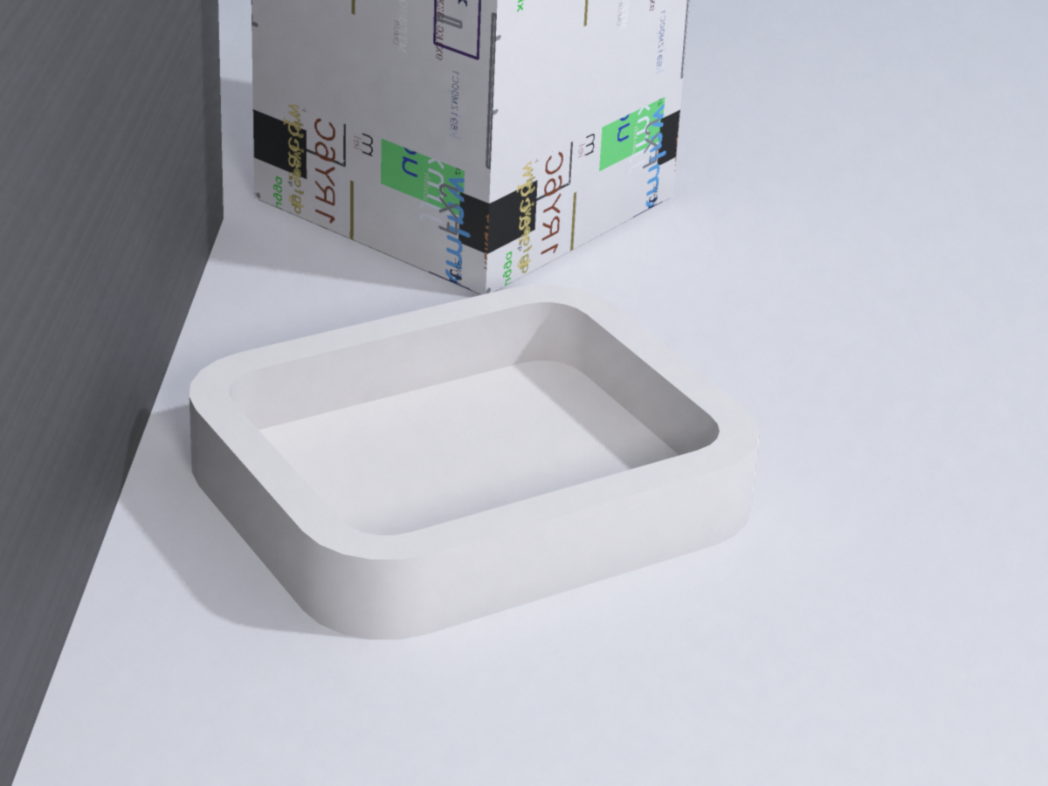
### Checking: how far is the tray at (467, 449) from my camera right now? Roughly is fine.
45cm

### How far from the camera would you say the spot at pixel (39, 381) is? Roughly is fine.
37cm

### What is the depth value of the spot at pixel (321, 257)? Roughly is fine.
52cm

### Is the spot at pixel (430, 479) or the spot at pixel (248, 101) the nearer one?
the spot at pixel (430, 479)

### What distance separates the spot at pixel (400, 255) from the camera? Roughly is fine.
52cm

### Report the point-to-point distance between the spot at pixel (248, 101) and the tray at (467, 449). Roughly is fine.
18cm

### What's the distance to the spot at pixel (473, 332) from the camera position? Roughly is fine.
47cm

